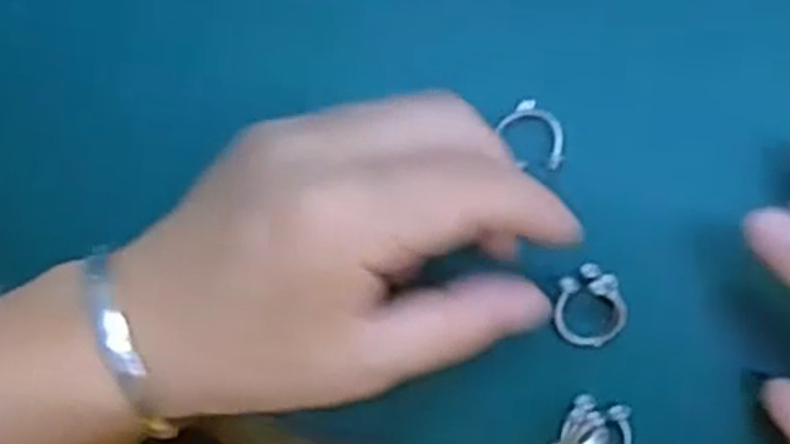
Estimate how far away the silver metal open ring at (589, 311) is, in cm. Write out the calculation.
Edge pixels: (590, 263), (590, 349)
Actual span ≈ 2.6 cm
Span in pixels = 349 - 263 = 86 px
Focal length ≈ 990 px
Depth = focal length · actual span / span in pixels = 990 · 2.6 / 86 = 29.9 cm
